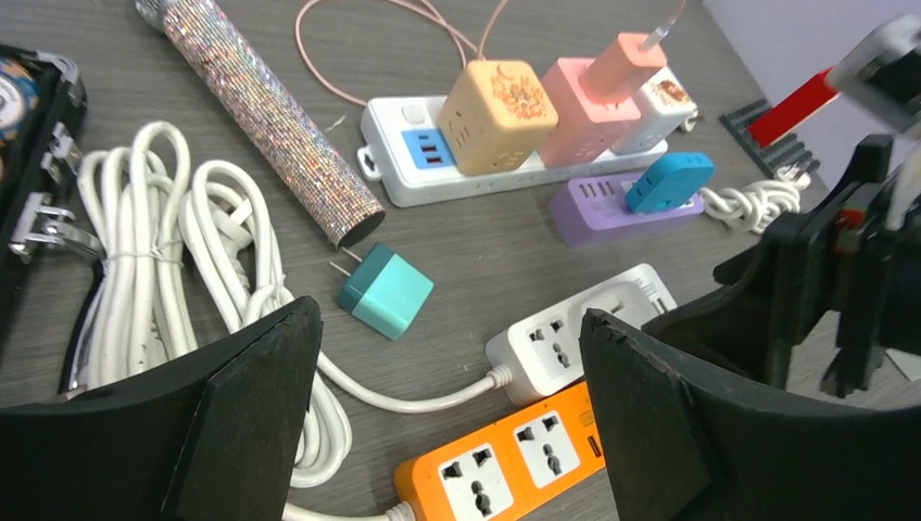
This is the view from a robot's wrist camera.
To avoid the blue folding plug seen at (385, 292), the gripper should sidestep right.
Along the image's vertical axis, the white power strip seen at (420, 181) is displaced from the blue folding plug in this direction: up.
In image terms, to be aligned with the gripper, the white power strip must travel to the right.
